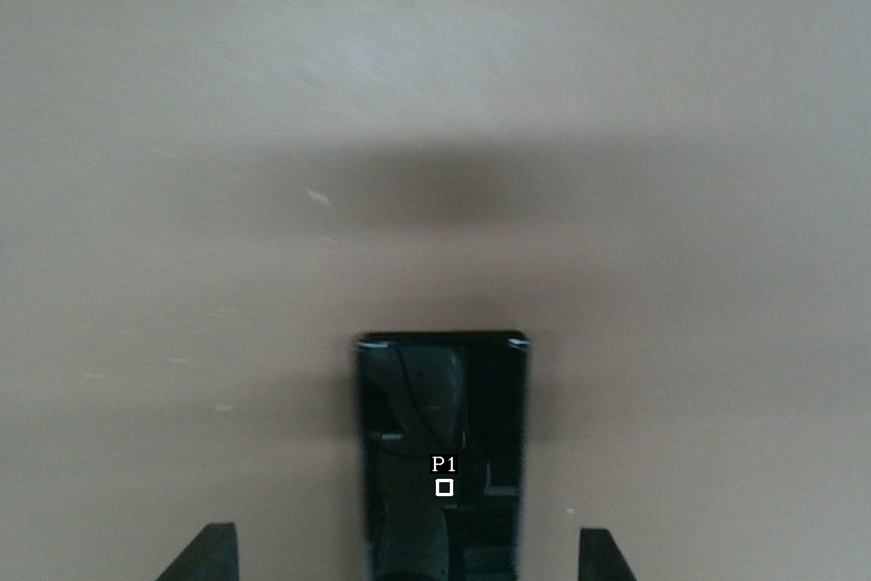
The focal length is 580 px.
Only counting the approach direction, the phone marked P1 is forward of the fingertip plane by 9 cm.
